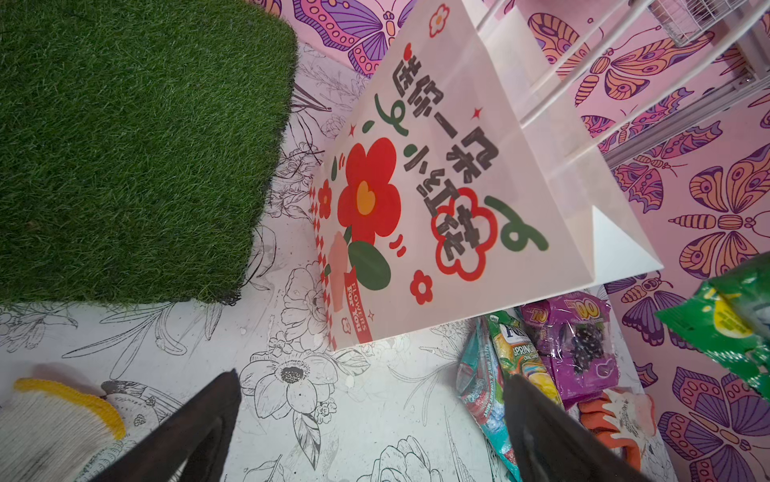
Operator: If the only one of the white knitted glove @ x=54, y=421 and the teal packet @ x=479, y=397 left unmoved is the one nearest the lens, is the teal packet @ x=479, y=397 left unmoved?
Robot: no
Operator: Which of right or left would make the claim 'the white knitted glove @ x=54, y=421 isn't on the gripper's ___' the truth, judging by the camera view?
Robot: right
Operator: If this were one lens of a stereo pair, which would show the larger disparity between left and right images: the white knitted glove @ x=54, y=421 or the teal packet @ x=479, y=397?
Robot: the white knitted glove
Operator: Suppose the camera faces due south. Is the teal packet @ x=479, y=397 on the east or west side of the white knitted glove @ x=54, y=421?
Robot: west
